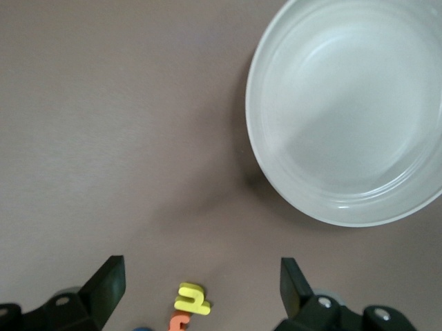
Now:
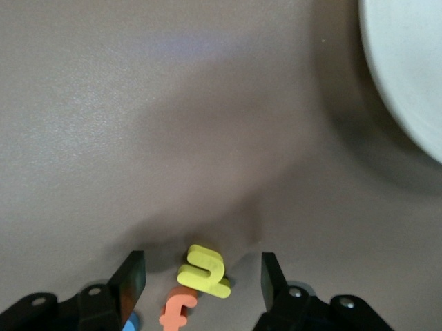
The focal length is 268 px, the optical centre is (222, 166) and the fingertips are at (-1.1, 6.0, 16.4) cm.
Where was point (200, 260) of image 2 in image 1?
[187, 292]
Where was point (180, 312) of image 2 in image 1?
[179, 326]
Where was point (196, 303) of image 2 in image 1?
[189, 320]
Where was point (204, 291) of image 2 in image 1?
[192, 312]
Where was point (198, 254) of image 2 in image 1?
[185, 288]
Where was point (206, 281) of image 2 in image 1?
[193, 305]
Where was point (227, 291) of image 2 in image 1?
[208, 310]
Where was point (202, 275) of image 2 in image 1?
[189, 302]
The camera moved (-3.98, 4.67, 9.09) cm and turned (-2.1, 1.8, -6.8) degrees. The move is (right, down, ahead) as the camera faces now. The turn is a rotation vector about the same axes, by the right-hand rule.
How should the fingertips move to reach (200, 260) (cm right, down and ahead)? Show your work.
Match in image 1: (187, 292)
Lens distortion: small
Corrected for the turn = (187, 292) rotated by (2.1, -1.8, 6.8) degrees = (165, 275)
Parallax in x = 165 - 200 = -35 px
Pixels from centre = 165 - 222 = -57 px
Depth = (focal length * move right - pixels from centre * move ahead) / parallax = (268 * (-3.98) - (-57) * 9.09) / (-35) = (-1066.64 - (-518.13)) / (-35) = -548.51 / (-35) = 15.7 cm
Right of the camera = (x - centre x) * depth / focal length = (200 - 222) * 15.7 / 268 = -1.3 cm
Down from the camera = (y - centre y) * depth / focal length = (260 - 166) * 15.7 / 268 = 5.5 cm
From the fingertips = (right, down, depth) - fingertips = (-1.3, 5.5, 15.7) - (-1.1, 6.0, 16.4) = (-0.2, -0.5, -0.7) cm
If I closed now, would that point be between the fingertips? yes
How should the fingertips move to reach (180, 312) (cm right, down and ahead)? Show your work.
Match in image 1: (179, 326)
Lens distortion: small
Corrected for the turn = (179, 326) rotated by (2.1, -1.8, 6.8) degrees = (153, 307)
Parallax in x = 153 - 180 = -27 px
Pixels from centre = 153 - 222 = -69 px
Depth = (focal length * move right - pixels from centre * move ahead) / parallax = (268 * (-3.98) - (-69) * 9.09) / (-27) = (-1066.64 - (-627.21)) / (-27) = -439.43 / (-27) = 16.3 cm
Right of the camera = (x - centre x) * depth / focal length = (180 - 222) * 16.3 / 268 = -2.6 cm
Down from the camera = (y - centre y) * depth / focal length = (312 - 166) * 16.3 / 268 = 8.9 cm
From the fingertips = (right, down, depth) - fingertips = (-2.6, 8.9, 16.3) - (-1.1, 6.0, 16.4) = (-1.5, 2.9, -0.1) cm
If I closed now, would that point be between the fingertips? no
